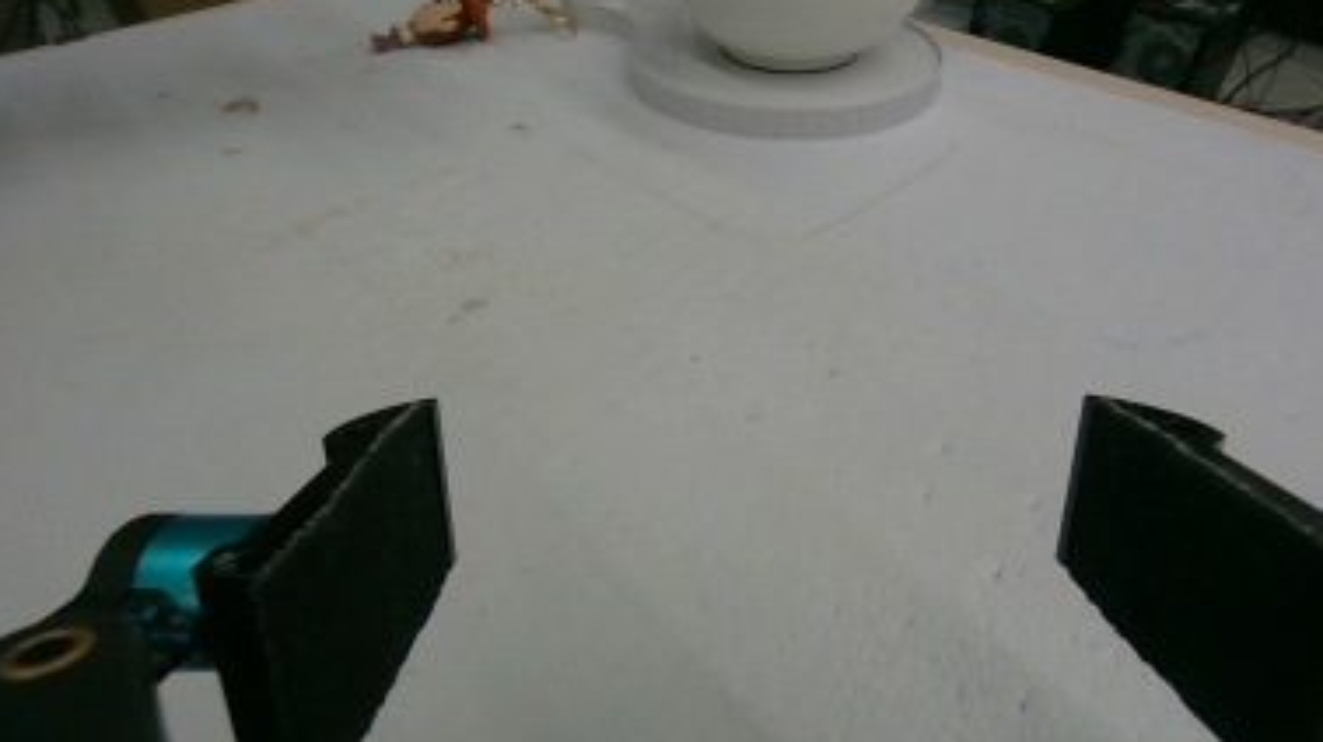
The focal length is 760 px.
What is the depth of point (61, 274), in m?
0.287
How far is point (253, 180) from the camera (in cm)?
33.9
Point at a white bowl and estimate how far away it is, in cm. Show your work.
Position in the image: (782, 29)
Opposite edges: (701, 29), (894, 29)
Size in pixels = 894 − 701 = 193 px
Actual size ≈ 9.2 cm
Depth = focal length × actual size / size in pixels = 760 × 9.2 / 193 = 36.2 cm
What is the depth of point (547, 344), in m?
0.251
